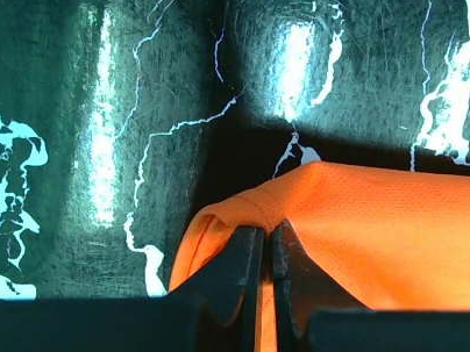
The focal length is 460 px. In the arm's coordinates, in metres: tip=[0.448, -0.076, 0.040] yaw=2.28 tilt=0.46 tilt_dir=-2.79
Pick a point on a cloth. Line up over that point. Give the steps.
Cloth: pixel (411, 241)
Spot straight below the gripper: (257, 188)
Offset right in the image ≈ 0.051 m
Offset up in the image ≈ -0.010 m
Image right, in the arm's axes = (cos(yaw), sin(yaw)) = (cos(2.28), sin(2.28)) = (-0.651, 0.759)
Image up, in the arm's axes = (-sin(yaw), cos(yaw)) = (-0.759, -0.651)
Move = offset right × image right + offset up × image up = 0.051 × (-0.651, 0.759) + (-0.010) × (-0.759, -0.651) = (-0.026, 0.045) m
Target = tip + move = (0.448, -0.076) + (-0.026, 0.045) = (0.422, -0.031) m
Length of the move = √((-0.026)² + 0.045²) = 0.052 m
Lined up before moving (within 0.02 m)? 0.052 ≥ 0.02, so no
